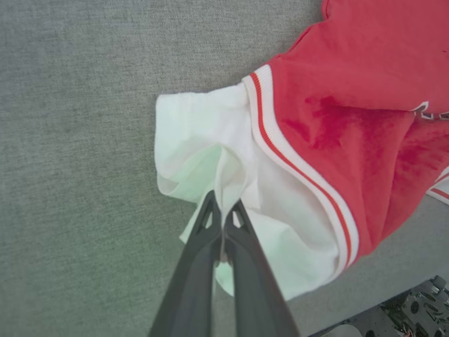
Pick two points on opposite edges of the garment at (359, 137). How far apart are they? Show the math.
True size ≈ 14.7 cm
Edges: (301, 34), (406, 218)
Size in the image = √((406 - 301)² + (218 - 34)²) = 212 px
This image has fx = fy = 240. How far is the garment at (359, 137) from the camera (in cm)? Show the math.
Depth = focal length · true size / size in the image = 240 · 14.7 / 212 = 16.6 cm
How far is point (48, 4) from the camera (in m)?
0.12
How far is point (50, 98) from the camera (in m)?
0.12
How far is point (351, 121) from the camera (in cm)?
15.7
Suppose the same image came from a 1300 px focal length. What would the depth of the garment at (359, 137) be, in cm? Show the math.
Depth = focal length · true size / size in the image = 1300 · 14.7 / 212 = 90.1 cm
